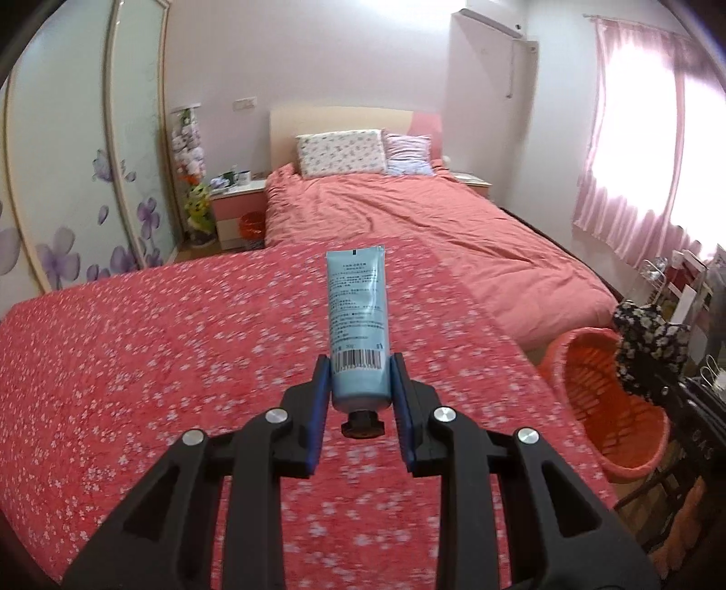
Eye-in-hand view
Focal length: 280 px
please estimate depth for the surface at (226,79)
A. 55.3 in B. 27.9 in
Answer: A
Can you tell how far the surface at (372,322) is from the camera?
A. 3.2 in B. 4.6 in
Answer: B
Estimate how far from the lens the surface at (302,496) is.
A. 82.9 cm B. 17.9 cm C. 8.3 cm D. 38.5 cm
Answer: B
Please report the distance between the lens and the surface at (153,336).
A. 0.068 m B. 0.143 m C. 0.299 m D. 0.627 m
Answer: C
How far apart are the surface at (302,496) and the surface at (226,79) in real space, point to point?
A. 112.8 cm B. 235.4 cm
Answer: B
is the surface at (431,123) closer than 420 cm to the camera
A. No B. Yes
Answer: B
